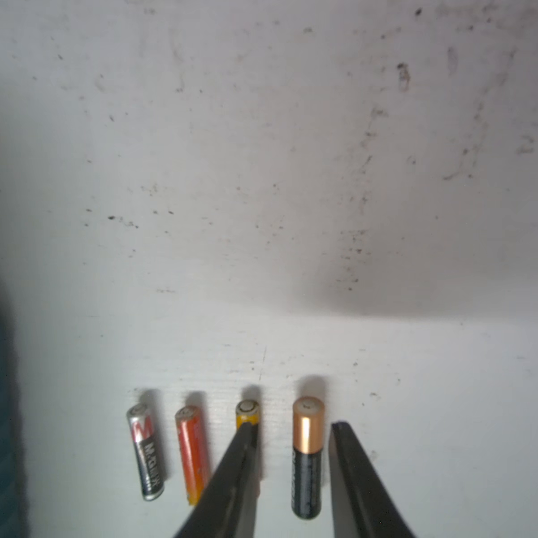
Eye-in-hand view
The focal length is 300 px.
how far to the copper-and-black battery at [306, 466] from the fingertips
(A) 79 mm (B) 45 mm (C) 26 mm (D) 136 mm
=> B
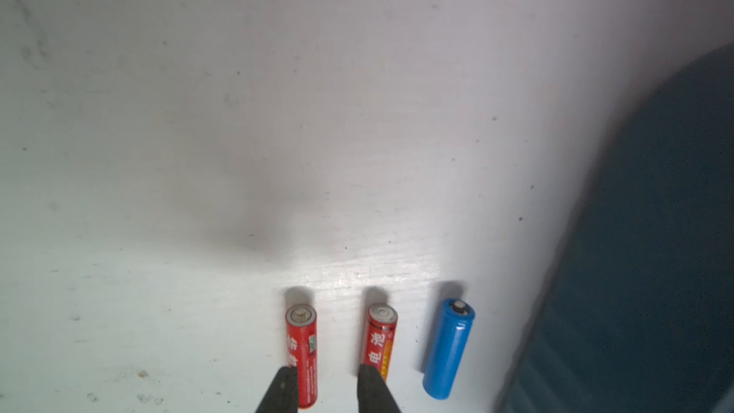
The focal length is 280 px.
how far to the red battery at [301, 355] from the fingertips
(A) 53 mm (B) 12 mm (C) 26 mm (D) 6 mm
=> C
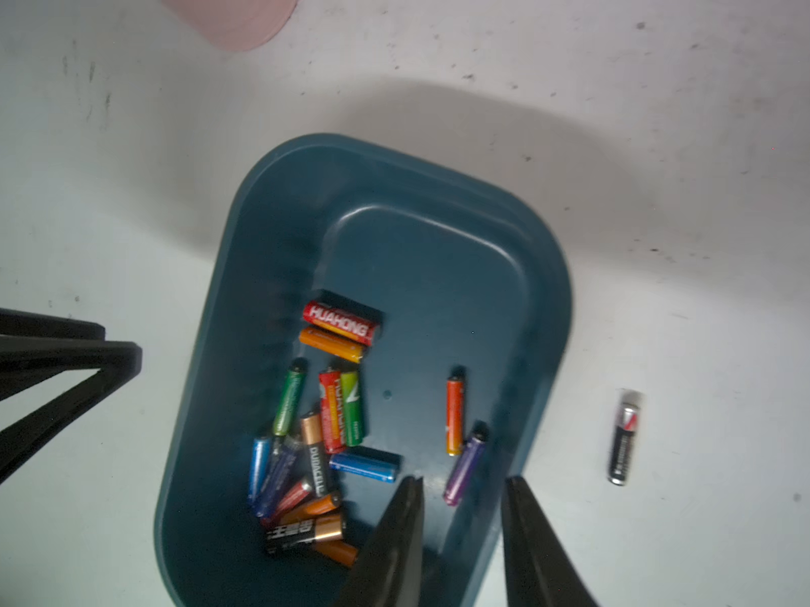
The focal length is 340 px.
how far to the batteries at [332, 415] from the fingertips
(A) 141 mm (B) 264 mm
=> A
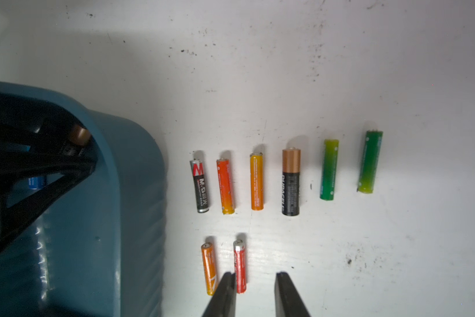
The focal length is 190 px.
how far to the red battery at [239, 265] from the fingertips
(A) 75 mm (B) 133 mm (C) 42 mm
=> A
